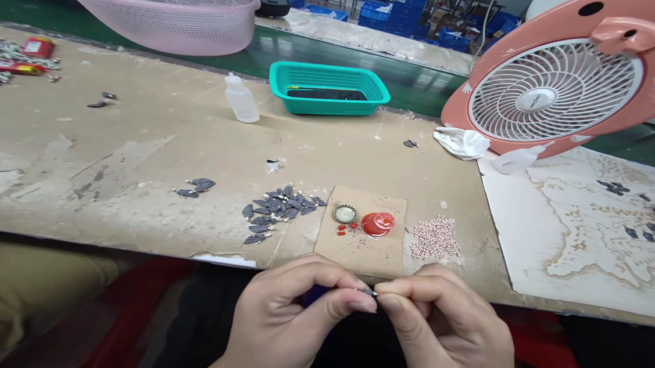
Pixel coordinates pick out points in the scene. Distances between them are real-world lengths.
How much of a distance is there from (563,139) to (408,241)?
340 mm

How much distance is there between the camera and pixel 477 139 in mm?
306

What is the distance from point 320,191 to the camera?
264 millimetres

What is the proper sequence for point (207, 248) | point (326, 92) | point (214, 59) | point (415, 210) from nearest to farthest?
point (207, 248) → point (415, 210) → point (326, 92) → point (214, 59)

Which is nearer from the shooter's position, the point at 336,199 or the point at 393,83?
the point at 336,199

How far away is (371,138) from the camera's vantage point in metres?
0.338

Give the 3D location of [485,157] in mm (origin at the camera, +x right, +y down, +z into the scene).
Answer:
(322, -72, 335)

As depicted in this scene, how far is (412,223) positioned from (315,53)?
682mm

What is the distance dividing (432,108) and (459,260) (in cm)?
44.2

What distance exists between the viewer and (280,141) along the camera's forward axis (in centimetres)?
31.1

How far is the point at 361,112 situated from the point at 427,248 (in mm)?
332

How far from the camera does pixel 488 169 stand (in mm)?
318

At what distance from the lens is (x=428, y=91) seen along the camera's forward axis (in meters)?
0.478

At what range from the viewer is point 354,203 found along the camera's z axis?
252 mm

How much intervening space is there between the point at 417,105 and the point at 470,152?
214 mm

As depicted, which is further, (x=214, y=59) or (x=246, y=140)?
(x=214, y=59)

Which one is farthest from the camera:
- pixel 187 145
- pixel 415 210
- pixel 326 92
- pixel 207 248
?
pixel 326 92

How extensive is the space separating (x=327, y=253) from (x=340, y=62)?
2.149 feet

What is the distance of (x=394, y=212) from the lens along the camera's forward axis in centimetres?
25.1

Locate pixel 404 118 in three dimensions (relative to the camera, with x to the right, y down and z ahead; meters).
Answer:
(0.172, -0.194, 0.383)

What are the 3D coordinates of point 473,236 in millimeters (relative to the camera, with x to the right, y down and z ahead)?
(207, 99, 244)

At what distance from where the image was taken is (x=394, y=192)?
27.1 centimetres

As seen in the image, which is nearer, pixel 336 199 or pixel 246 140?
pixel 336 199
